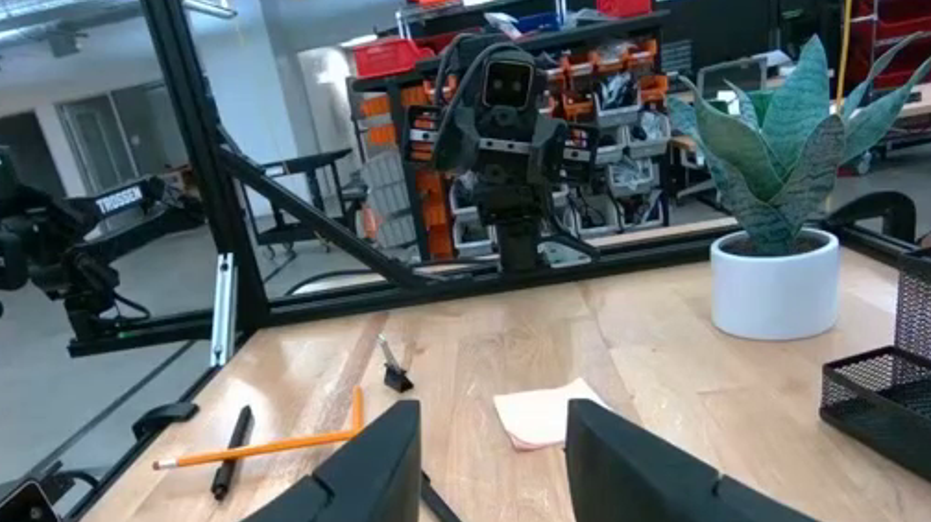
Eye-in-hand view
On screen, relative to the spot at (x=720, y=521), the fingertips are higher.
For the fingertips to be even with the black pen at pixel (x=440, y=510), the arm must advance 206 millimetres.
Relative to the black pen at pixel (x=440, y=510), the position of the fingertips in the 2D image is higher.
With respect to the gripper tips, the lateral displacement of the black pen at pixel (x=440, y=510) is 6 millimetres left.
